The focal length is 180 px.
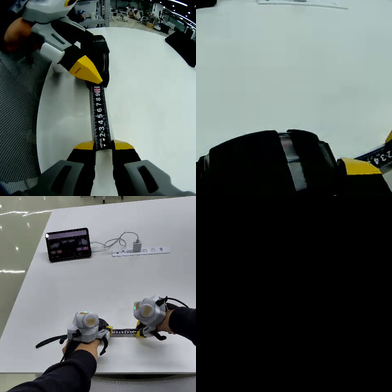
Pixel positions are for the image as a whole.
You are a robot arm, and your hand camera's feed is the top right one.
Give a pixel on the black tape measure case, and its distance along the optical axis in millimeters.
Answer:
(265, 177), 71 millimeters

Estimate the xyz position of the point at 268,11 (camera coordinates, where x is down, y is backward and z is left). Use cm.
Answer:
(-21.0, -39.0, 5.9)

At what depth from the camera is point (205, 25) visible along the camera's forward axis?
306 millimetres

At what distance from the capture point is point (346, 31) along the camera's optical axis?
0.377 meters

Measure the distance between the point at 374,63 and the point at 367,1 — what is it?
0.581 m

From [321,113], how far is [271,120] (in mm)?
57

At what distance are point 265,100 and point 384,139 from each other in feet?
0.496

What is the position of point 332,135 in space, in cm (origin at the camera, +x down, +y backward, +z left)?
(4.1, -18.5, -4.2)

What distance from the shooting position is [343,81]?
0.249m

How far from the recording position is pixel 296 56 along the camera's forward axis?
0.895 ft

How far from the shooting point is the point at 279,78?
0.762ft

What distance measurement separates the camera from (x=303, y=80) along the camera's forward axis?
238 millimetres

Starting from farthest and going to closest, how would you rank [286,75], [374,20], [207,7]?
[374,20] > [207,7] > [286,75]

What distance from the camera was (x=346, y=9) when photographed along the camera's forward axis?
0.508 m

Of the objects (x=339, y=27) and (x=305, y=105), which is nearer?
(x=305, y=105)

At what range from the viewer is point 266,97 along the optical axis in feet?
0.677

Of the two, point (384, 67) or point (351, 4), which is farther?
point (351, 4)

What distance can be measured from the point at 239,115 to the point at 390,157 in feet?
0.559
